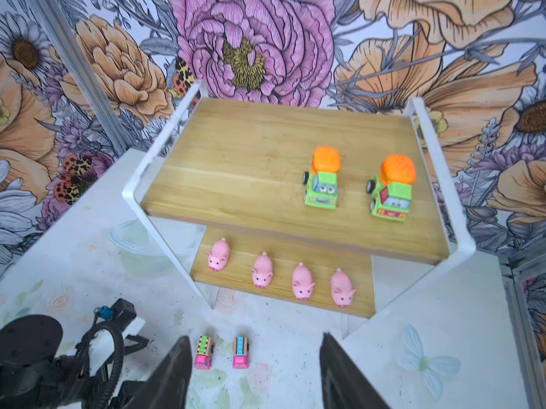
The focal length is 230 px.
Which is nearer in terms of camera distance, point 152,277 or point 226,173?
point 226,173

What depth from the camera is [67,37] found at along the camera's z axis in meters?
0.559

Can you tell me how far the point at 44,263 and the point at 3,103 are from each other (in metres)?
0.355

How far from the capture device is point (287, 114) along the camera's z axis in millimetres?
321

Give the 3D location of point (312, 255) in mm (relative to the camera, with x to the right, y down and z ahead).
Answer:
(64, 82, 388)

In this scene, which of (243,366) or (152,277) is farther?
(152,277)

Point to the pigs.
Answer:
[262, 273]

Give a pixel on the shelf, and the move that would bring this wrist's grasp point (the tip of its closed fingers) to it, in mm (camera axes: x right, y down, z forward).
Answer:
(245, 166), offset (-24, -94, 168)

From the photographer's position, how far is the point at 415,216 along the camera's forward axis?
0.746ft

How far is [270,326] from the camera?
470 millimetres

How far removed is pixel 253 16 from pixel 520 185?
1.917ft

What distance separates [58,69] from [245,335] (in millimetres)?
777

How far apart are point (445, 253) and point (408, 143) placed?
137 millimetres

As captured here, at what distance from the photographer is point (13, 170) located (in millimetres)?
524

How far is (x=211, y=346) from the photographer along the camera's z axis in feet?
1.424

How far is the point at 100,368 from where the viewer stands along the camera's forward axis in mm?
294

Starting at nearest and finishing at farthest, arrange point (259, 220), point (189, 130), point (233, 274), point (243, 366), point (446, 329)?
point (259, 220)
point (189, 130)
point (233, 274)
point (243, 366)
point (446, 329)

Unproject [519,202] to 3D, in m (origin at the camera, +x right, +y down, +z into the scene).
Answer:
(0.496, -0.003, 0.507)

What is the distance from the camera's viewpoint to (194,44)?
49.2 cm
